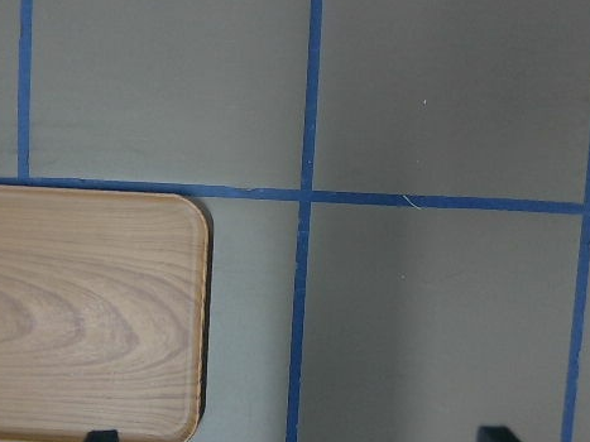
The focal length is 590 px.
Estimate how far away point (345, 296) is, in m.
0.509
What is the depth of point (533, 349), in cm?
51.1
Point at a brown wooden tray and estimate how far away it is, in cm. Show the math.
Pixel: (19, 313)
Edge pixels: (17, 440), (31, 186)
Apparent size = √((31 − 17)² + (440 − 186)²) = 254 px
True size ≈ 22.5 cm
Depth = focal length × true size / apparent size = 590 × 22.5 / 254 = 52.3 cm
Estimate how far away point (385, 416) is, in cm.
51.7
